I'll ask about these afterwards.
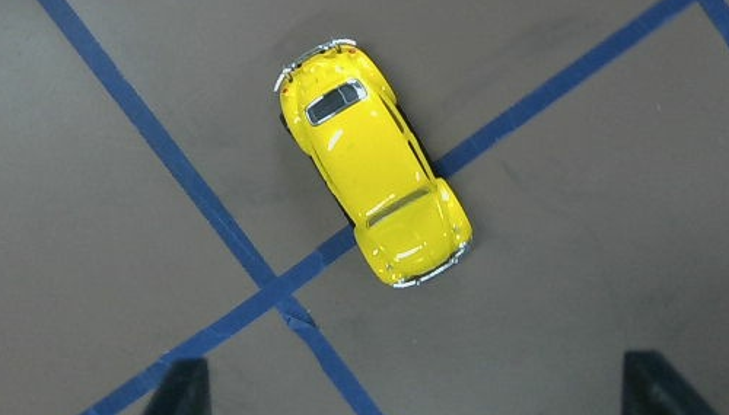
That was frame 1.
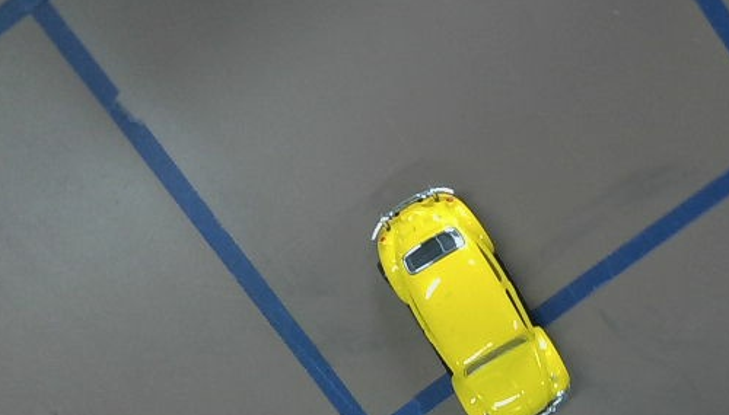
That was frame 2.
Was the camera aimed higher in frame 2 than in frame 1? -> yes
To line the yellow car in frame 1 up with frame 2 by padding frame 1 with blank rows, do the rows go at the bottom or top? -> top
